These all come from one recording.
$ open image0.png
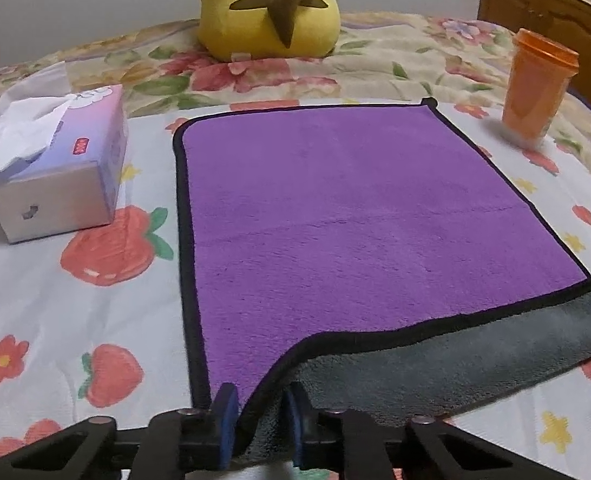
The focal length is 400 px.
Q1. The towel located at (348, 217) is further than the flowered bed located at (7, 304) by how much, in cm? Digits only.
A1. 7

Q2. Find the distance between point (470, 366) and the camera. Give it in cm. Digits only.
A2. 18

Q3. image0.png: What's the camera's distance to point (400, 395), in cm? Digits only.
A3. 16

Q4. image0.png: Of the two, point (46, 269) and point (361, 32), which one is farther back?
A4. point (361, 32)

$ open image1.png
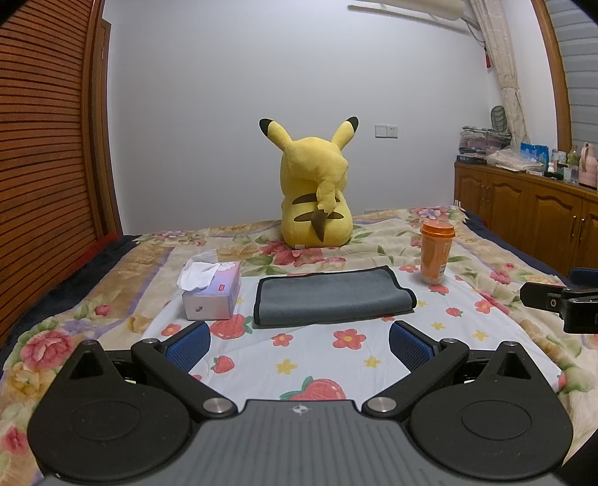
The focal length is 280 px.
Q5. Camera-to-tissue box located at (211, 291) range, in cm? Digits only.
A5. 48

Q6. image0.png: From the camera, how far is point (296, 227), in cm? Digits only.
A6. 27

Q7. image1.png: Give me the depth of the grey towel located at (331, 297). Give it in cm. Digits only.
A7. 53

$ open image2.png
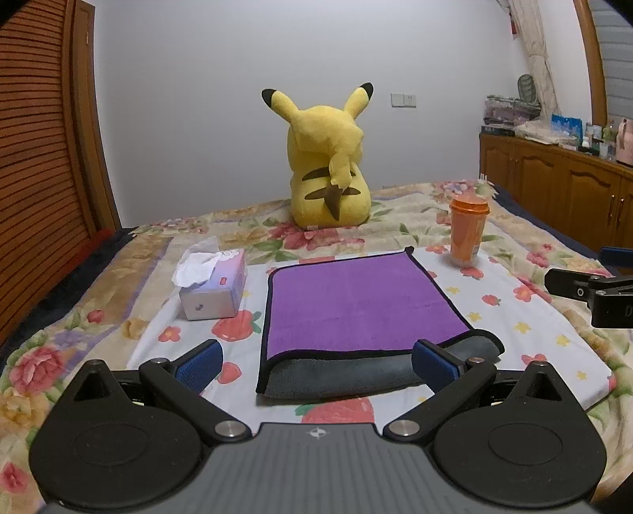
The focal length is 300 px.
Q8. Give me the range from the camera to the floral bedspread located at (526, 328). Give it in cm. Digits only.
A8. 36

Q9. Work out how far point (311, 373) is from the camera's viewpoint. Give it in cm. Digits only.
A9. 30

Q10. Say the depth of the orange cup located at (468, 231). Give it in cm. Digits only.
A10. 51

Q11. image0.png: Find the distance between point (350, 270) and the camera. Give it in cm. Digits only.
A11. 24

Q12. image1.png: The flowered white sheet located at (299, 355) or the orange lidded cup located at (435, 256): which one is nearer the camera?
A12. flowered white sheet

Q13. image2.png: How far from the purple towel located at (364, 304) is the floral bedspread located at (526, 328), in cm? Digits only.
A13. 27

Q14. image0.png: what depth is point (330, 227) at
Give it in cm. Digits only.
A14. 27

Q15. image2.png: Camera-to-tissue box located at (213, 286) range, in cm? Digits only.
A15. 44

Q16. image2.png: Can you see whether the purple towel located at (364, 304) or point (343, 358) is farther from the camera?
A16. purple towel located at (364, 304)

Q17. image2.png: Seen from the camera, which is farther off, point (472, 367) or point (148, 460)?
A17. point (472, 367)

